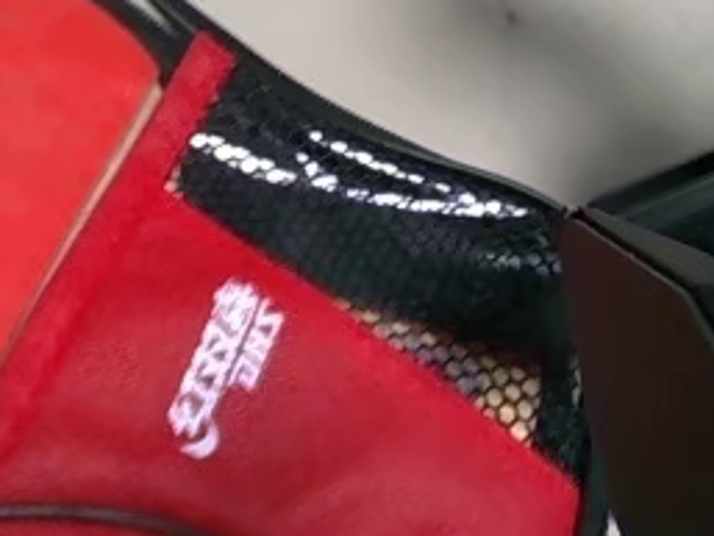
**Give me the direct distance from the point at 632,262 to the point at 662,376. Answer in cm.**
1.3 centimetres.

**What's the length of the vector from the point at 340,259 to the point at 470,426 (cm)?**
4.9 centimetres.

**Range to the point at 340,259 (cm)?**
26.9 centimetres.

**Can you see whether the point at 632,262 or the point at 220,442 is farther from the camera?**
The point at 220,442.

